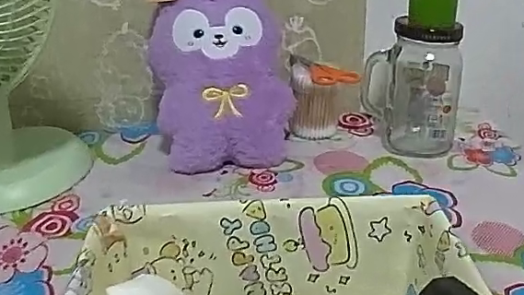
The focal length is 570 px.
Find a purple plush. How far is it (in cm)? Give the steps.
Position in the image: (226, 108)
Opposite edges: (158, 79), (275, 61)
Size in pixels = sqrt((275 - 158)**2 + (79 - 61)**2) = 118 px
Physical size ~ 11.9 cm
Distance from the camera = focal length * physical size / size in pixels = 570 * 11.9 / 118 = 57.5 cm
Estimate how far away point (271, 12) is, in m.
0.634
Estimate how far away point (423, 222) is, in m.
0.321
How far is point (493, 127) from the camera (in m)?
0.670
